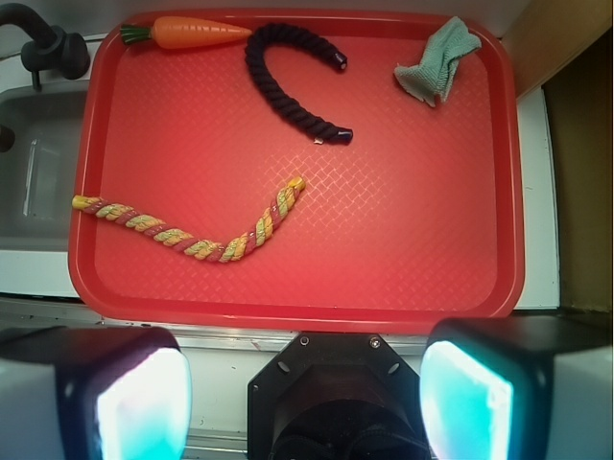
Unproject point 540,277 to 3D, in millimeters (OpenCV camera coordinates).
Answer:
(236, 41, 284)

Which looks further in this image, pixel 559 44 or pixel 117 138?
pixel 117 138

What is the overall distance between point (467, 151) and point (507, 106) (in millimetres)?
57

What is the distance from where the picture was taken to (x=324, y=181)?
29.5 cm

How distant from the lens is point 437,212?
29.1 centimetres

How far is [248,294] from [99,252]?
149 mm

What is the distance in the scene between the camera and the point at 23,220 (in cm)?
30.3

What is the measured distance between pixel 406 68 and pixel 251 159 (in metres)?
0.167

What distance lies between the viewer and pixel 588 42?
0.201m

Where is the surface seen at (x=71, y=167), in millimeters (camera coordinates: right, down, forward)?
(-222, -68, 306)

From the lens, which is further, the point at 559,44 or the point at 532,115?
the point at 532,115

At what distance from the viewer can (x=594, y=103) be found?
245mm

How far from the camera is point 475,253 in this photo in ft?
0.939

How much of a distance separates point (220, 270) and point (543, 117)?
357 millimetres

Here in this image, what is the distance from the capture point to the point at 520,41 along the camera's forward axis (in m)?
0.284

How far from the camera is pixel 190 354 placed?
28.5cm

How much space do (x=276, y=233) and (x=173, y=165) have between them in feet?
0.392

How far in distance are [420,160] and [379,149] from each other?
0.132 ft

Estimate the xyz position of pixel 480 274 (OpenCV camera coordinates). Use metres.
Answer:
(0.173, 0.037, 0.284)

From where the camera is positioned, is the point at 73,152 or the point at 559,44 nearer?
the point at 559,44

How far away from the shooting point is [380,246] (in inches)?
11.36
